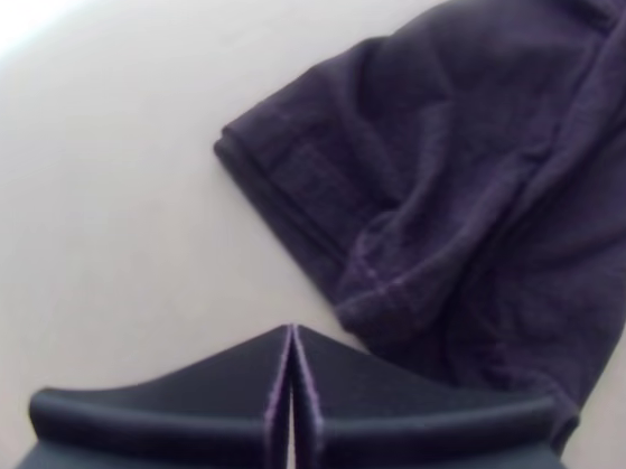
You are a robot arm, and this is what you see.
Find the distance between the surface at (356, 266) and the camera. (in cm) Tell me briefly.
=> 17.6cm.
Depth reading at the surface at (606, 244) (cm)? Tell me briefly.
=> The camera is 20.2cm from the surface at (606, 244).
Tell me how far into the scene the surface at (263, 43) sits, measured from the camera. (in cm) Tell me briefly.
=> Estimated at 20.6cm.
